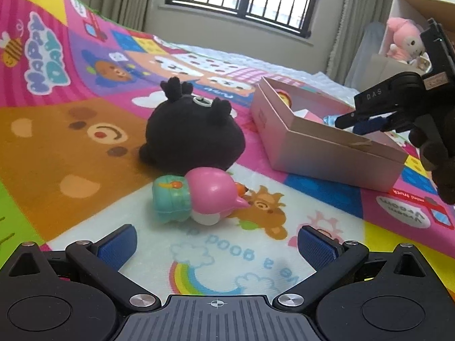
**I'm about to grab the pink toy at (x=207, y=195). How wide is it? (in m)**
Just about 0.041 m.

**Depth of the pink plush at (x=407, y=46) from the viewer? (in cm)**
Close to 121.2 cm.

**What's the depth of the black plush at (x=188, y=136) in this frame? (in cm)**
20.0 cm.

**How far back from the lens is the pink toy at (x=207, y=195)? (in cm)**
It's about 16.7 cm away.

